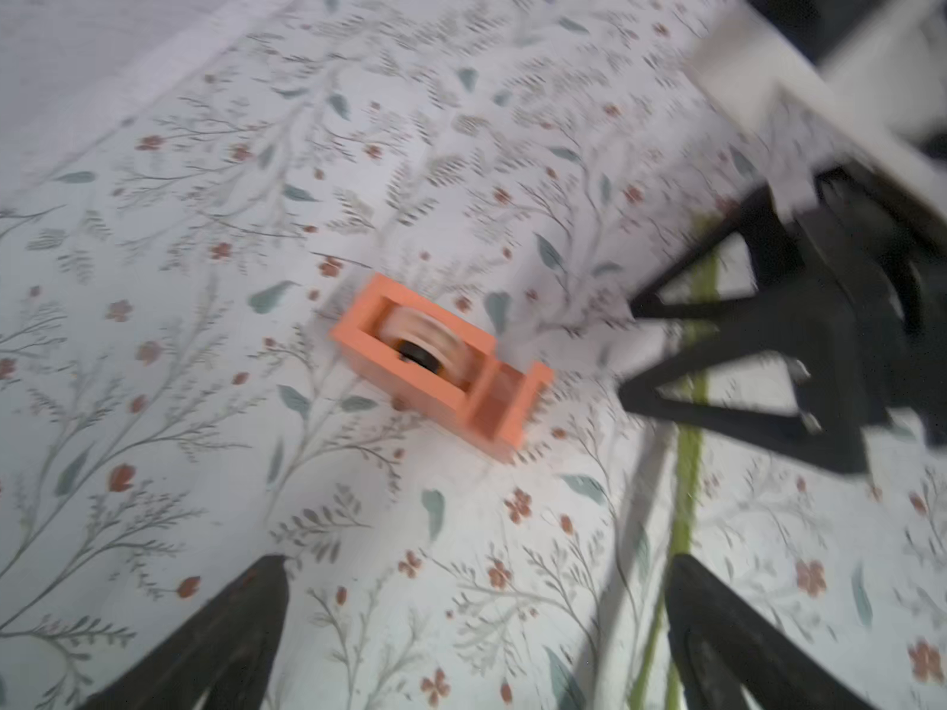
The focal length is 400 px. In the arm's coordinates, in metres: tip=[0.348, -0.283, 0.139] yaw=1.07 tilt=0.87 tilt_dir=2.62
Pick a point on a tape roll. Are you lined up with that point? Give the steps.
Tape roll: pixel (408, 331)
Going straight down, the gripper lands at: (480, 549)
Error right in the picture: about -0.036 m
Error up in the picture: about 0.092 m
Picture right, in the arm's axes = (cos(yaw), sin(yaw)) = (cos(1.07), sin(1.07)) = (0.480, 0.877)
Picture up, in the arm's axes = (-sin(yaw), cos(yaw)) = (-0.877, 0.480)
Move = error right * picture right + error up * picture up = -0.036 * (0.480, 0.877) + 0.092 * (-0.877, 0.480) = (-0.098, 0.013) m
New position = tip + move = (0.348, -0.283) + (-0.098, 0.013) = (0.250, -0.270) m
Distance to move = sqrt((-0.098)^2 + 0.013^2) = 0.099 m
Lined up (within 0.02 m)? 0.099 >= 0.02, so no
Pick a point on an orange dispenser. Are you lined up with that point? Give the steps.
Orange dispenser: pixel (447, 376)
Going straight down, the gripper lands at: (480, 549)
Error right in the picture: about -0.017 m
Error up in the picture: about 0.076 m
Picture right, in the arm's axes = (cos(yaw), sin(yaw)) = (cos(1.07), sin(1.07)) = (0.480, 0.877)
Picture up, in the arm's axes = (-sin(yaw), cos(yaw)) = (-0.877, 0.480)
Move = error right * picture right + error up * picture up = -0.017 * (0.480, 0.877) + 0.076 * (-0.877, 0.480) = (-0.075, 0.022) m
New position = tip + move = (0.348, -0.283) + (-0.075, 0.022) = (0.273, -0.261) m
Distance to move = sqrt((-0.075)^2 + 0.022^2) = 0.078 m
Lined up (within 0.02 m)? 0.078 >= 0.02, so no
